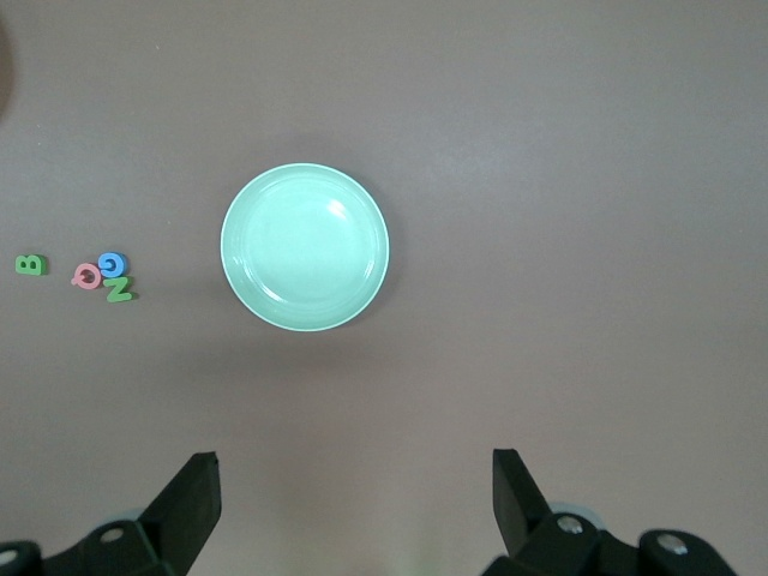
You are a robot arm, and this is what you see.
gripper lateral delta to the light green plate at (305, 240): 0.08 metres left.
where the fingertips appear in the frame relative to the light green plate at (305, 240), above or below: Below.
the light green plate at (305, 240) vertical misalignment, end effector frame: 0.07 metres up.
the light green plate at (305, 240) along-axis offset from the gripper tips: 0.41 metres.
